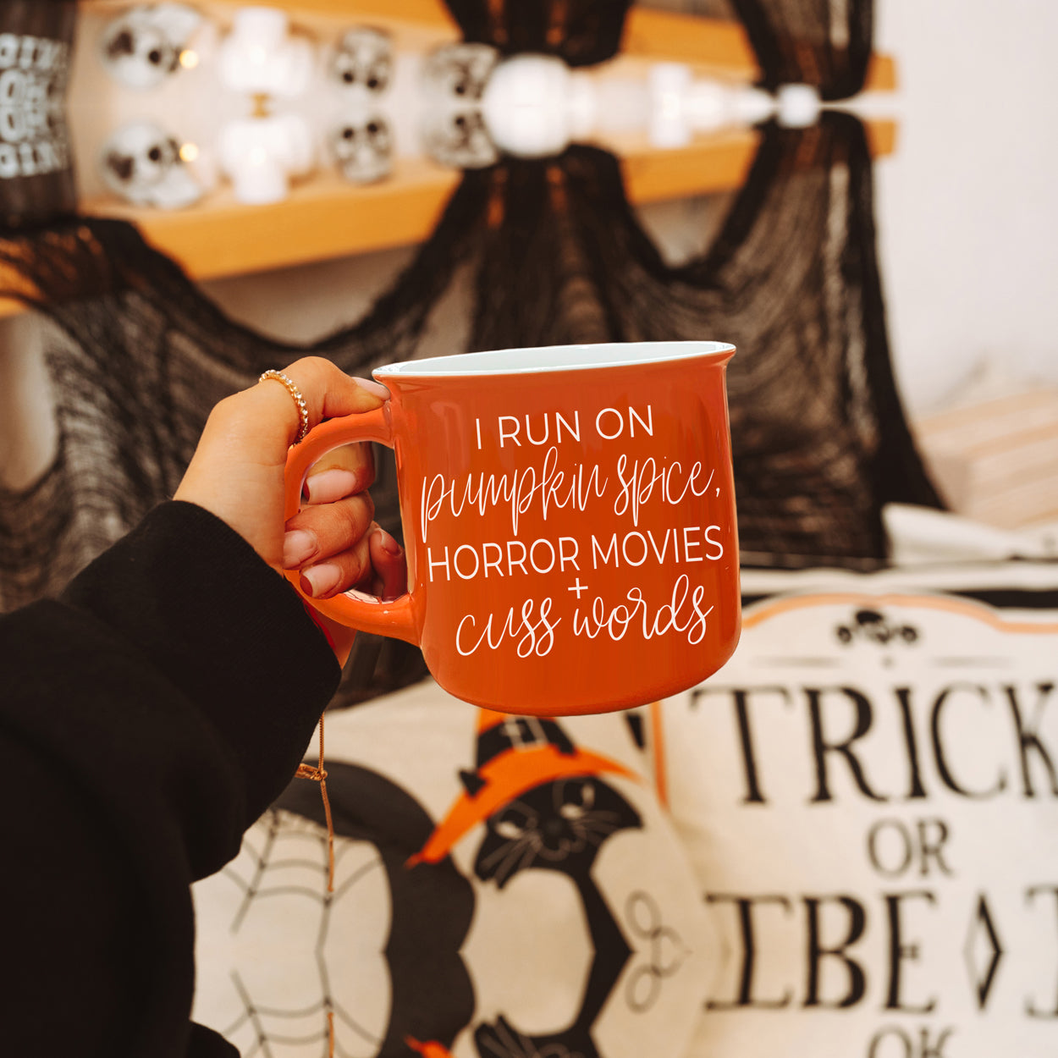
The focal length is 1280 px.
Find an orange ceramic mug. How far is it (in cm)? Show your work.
Pixel: (555, 523)
Opposite edges: (295, 447), (736, 580)
Size in the image = sqrt((736 - 295)^2 + (580 - 447)^2) = 461 px
True size ≈ 11.3 cm
Depth = focal length * true size / size in the image = 1280 * 11.3 / 461 = 31.4 cm
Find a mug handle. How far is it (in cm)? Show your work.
Pixel: (293, 483)
Opposite edges: (327, 420), (371, 631)
Size in the image = sqrt((371 - 327)^2 + (631 - 420)^2) = 216 px
True size ≈ 5.9 cm
Depth = focal length * true size / size in the image = 1280 * 5.9 / 216 = 35.0 cm
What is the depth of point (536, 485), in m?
0.305
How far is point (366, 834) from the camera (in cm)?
48.7
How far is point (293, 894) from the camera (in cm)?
47.0
